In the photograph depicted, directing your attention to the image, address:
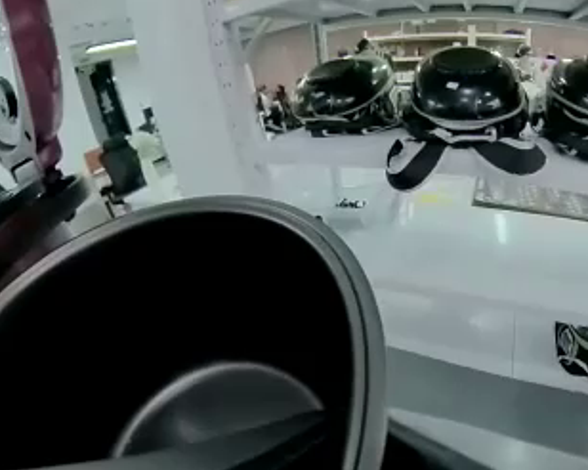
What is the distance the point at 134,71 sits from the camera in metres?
5.048

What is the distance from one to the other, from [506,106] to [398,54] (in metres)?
5.187

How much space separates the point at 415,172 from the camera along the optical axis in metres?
0.586

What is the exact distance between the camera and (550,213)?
3.241 ft

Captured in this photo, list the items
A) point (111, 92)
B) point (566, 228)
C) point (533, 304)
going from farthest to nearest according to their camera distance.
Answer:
1. point (111, 92)
2. point (566, 228)
3. point (533, 304)

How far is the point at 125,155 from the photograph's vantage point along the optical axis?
359.0 cm

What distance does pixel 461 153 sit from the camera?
23.12 inches

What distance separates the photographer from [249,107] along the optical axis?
91.0 centimetres

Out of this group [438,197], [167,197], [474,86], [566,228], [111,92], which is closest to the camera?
[474,86]

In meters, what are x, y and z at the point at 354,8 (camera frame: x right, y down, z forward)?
(0.172, -0.785, 0.865)

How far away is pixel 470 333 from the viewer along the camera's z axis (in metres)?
1.070

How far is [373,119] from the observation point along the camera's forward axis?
2.881 feet

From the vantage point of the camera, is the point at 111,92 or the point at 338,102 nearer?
the point at 338,102

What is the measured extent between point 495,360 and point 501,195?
30.91 inches

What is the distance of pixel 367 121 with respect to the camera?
0.873 metres

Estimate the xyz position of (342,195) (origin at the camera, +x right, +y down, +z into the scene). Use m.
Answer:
(0.242, -0.201, 1.452)

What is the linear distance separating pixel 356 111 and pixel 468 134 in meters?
0.375

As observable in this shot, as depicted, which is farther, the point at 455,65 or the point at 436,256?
the point at 436,256

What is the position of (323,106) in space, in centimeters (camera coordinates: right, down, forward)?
(8.1, -39.8, 86.3)

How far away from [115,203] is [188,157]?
3.333m

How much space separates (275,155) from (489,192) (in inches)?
41.51

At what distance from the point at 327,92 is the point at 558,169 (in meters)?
0.675

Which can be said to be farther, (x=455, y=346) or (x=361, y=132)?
(x=455, y=346)
